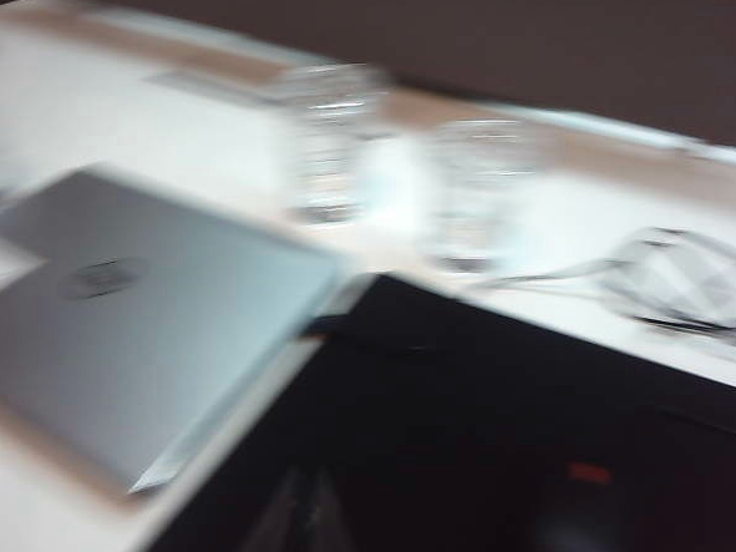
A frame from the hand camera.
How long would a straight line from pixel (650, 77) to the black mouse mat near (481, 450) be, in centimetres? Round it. approximately 47 centimetres
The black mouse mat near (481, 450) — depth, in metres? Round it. approximately 0.35 metres
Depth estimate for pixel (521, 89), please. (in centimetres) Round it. approximately 68 centimetres
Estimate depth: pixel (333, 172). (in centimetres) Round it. approximately 49 centimetres
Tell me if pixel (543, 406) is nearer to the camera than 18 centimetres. no
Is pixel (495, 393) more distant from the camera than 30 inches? no
